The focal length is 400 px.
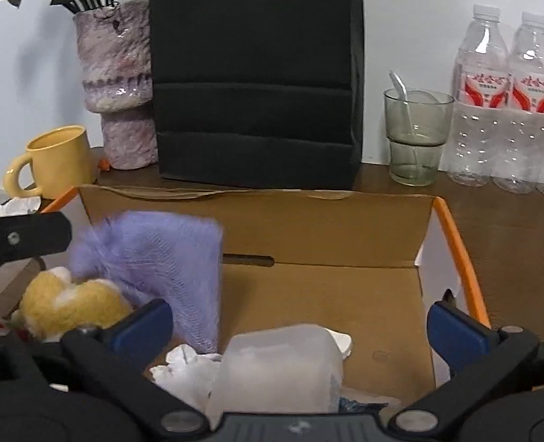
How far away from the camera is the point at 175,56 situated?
17.59 inches

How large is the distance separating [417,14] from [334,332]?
39.5 cm

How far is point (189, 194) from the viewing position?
0.335 meters

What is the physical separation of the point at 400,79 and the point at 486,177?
171 mm

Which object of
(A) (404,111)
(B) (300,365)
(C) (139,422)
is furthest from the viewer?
(A) (404,111)

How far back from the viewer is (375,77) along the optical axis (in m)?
0.486

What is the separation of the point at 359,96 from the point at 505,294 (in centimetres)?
26.8

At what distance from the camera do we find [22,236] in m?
0.142

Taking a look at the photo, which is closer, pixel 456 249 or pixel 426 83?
pixel 456 249

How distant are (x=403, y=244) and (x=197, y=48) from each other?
318 millimetres

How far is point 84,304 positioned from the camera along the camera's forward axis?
23.1 centimetres

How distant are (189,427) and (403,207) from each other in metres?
0.278

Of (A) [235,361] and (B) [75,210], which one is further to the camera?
(B) [75,210]

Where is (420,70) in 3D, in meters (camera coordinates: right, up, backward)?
(0.189, 0.194, -0.464)

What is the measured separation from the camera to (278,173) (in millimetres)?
471

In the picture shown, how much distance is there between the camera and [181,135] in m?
0.493

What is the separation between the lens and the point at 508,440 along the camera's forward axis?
0.150 feet

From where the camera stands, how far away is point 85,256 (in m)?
0.261

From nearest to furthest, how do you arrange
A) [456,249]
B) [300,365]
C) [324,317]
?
[300,365] → [456,249] → [324,317]

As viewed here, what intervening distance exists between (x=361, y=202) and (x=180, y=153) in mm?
282

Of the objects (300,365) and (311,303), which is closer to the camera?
(300,365)

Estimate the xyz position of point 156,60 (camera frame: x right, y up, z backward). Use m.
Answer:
(-0.147, 0.198, -0.456)

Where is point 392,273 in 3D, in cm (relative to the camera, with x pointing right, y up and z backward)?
(10.2, -4.5, -32.6)
